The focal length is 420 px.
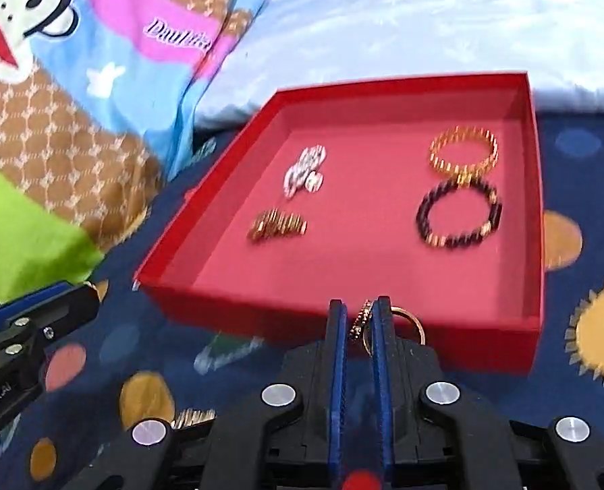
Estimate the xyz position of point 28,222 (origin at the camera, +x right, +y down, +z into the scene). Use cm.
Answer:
(-27.2, -1.5, 35.0)

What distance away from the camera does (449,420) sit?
0.072m

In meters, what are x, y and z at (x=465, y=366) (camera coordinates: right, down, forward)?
(0.078, 0.061, 0.189)

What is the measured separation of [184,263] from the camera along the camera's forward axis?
0.989 feet

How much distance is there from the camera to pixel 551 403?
0.165m

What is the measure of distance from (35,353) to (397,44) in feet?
1.448

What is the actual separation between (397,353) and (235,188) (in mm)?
275

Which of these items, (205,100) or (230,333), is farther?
(205,100)

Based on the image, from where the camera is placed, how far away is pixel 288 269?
0.291 meters

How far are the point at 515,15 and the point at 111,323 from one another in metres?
0.537

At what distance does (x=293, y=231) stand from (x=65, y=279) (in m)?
0.243

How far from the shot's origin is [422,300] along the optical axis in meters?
0.236

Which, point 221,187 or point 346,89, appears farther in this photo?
point 346,89

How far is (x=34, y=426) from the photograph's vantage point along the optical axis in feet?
0.851

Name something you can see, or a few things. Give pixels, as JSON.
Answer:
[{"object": "ring", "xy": [410, 321]}]

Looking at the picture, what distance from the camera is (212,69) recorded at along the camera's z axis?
20.15 inches

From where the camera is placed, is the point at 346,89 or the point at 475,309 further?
the point at 346,89

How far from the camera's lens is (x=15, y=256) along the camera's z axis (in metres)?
0.327
